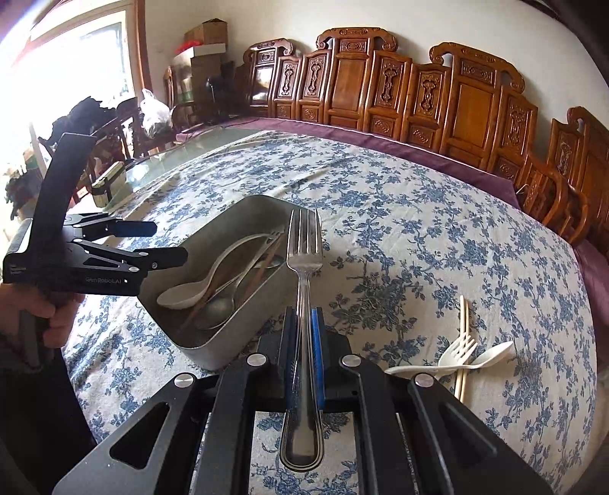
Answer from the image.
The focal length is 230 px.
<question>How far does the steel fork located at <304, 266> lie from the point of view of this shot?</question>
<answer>Its depth is about 14.8 centimetres.</answer>
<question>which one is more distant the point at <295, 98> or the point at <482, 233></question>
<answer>Farther: the point at <295, 98></answer>
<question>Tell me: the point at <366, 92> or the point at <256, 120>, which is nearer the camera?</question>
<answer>The point at <366, 92> is closest.</answer>
